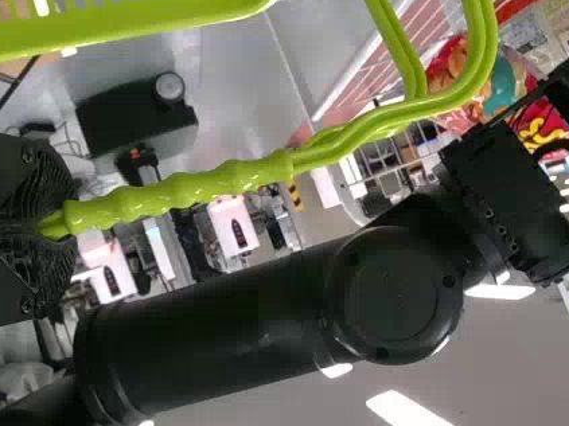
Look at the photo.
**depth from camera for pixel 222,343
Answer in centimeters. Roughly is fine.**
Approximately 30 centimeters.

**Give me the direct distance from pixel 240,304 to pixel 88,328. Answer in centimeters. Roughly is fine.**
About 9 centimeters.

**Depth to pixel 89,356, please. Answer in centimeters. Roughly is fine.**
Depth: 30 centimeters.

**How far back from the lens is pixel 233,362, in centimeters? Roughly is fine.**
Around 30 centimeters.

